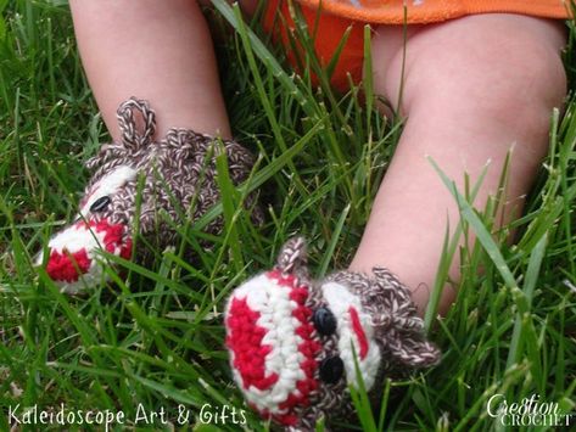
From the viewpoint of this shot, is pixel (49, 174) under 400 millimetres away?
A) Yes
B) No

B)

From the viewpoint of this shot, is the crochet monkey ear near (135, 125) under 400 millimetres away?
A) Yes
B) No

B)

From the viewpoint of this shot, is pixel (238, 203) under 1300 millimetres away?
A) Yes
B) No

A)

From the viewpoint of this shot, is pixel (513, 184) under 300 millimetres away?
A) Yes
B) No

B)

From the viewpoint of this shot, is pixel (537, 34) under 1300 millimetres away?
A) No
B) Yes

B)

